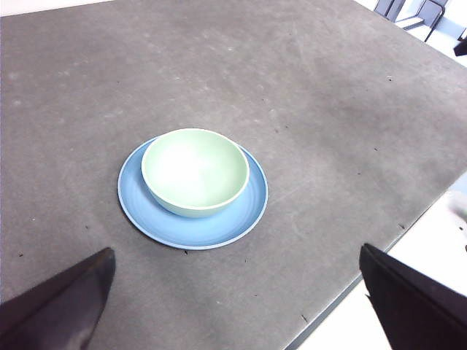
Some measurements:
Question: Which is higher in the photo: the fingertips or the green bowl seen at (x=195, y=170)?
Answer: The green bowl seen at (x=195, y=170)

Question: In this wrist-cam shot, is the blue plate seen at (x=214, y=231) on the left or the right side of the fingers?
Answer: Left

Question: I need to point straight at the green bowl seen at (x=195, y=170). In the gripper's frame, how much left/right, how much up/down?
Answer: Left 6.5cm and down 9.2cm

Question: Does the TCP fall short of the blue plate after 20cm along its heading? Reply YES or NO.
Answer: YES

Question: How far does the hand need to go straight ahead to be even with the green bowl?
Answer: 34.9cm

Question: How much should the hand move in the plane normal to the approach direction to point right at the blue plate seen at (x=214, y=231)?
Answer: Left 3.2cm and down 14.7cm

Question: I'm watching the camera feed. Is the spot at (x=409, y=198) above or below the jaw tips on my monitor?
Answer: Above

